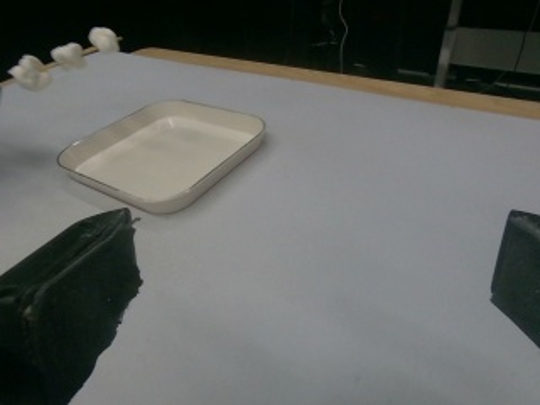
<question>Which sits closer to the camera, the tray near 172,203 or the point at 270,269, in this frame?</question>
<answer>the point at 270,269</answer>
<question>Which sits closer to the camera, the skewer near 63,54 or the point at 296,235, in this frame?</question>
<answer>the point at 296,235</answer>
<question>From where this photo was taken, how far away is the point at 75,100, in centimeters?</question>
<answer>approximately 48.4 cm</answer>
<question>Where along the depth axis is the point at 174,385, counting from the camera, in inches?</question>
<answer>approximately 7.0 in</answer>
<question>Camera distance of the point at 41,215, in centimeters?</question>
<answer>approximately 29.2 cm</answer>
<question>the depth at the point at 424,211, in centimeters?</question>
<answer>approximately 26.0 cm</answer>
